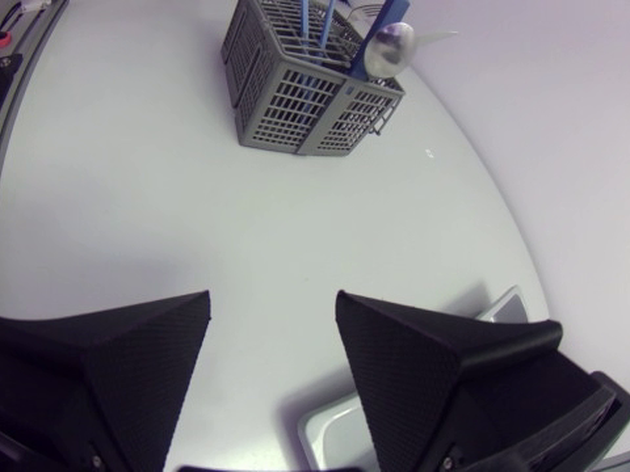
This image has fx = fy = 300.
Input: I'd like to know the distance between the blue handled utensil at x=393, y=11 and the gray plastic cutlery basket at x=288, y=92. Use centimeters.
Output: 11.8cm.
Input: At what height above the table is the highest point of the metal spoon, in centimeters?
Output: 18.8cm.
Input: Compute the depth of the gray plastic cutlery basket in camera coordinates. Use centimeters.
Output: 24.7cm.
